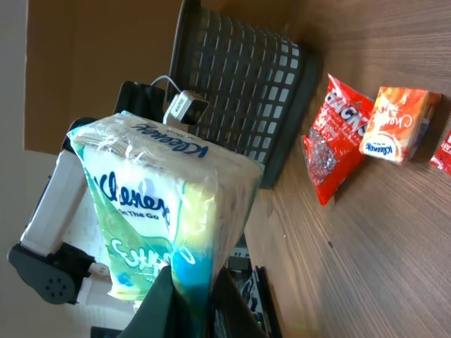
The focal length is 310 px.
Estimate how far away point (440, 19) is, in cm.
31.3
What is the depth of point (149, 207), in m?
0.096
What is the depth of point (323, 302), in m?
0.425
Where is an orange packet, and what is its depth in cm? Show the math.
Location: (403, 106)
Edges: (387, 159), (412, 89)
Apparent size = √((412 - 387)² + (159 - 89)²) = 74 px
Real size ≈ 7.2 cm
Depth = focal length × real size / apparent size = 310 × 7.2 / 74 = 30.2 cm
